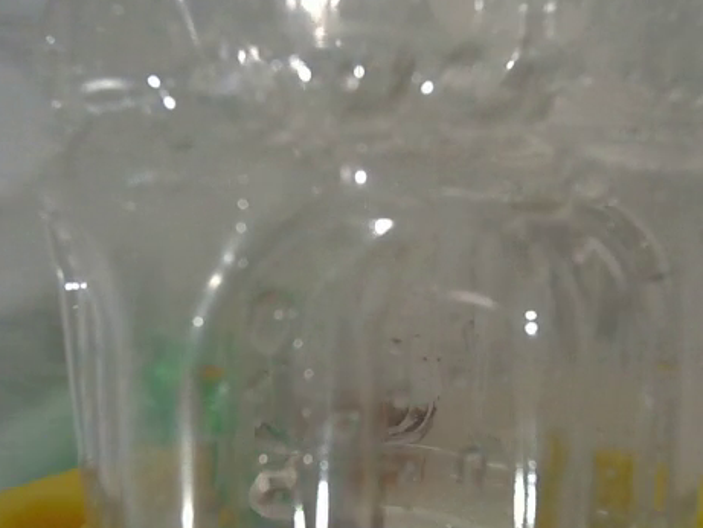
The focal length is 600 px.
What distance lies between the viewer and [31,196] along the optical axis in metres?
0.323

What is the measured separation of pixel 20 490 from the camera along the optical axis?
0.248 feet

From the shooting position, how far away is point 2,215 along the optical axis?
312mm

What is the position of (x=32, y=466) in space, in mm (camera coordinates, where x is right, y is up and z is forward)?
(-156, -99, 296)

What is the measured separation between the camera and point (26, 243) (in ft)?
1.037

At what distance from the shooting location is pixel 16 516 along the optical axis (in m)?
0.072

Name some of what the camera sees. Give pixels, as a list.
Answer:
- clear bottle [389, 305]

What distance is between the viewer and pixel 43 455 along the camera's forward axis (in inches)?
11.81

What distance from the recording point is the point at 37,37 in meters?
0.342

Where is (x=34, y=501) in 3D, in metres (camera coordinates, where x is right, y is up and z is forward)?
(-0.039, -0.029, 0.074)

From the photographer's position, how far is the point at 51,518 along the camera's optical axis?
7.3 centimetres

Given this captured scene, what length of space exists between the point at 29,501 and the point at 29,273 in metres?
0.272
